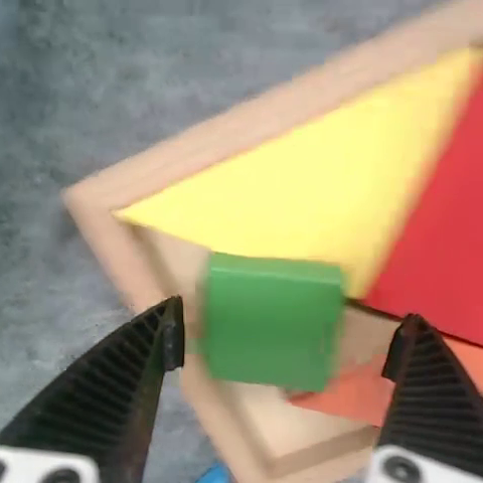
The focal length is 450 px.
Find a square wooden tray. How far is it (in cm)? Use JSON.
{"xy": [221, 131], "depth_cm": 11.2}
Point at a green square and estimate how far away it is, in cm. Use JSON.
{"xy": [272, 320], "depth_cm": 12.1}
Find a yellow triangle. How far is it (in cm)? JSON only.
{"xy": [322, 202], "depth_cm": 11.8}
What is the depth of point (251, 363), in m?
0.127
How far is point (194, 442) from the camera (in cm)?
15.4
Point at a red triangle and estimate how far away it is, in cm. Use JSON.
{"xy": [463, 231], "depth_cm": 12.2}
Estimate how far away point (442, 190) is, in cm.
11.8
